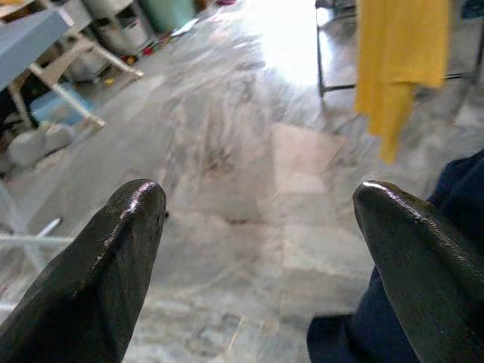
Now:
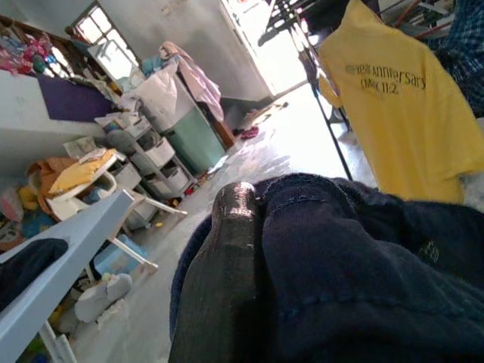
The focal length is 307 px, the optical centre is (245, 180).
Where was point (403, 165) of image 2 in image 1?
[379, 60]
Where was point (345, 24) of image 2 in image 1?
out of view
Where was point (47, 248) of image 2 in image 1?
out of view
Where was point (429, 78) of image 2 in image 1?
out of view
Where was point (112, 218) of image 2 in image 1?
[44, 42]
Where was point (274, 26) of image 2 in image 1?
out of view
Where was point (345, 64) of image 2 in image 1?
out of view
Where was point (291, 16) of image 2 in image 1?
out of view
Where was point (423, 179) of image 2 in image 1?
[394, 78]
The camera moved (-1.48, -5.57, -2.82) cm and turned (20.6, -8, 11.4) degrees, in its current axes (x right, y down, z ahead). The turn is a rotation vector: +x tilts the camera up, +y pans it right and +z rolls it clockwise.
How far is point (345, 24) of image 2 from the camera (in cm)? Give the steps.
Same point in image 1: out of view, so can't triangulate
Estimated depth ~ 75.0 cm
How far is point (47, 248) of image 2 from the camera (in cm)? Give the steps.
Same point in image 1: out of view, so can't triangulate
Estimated depth ~ 66.4 cm
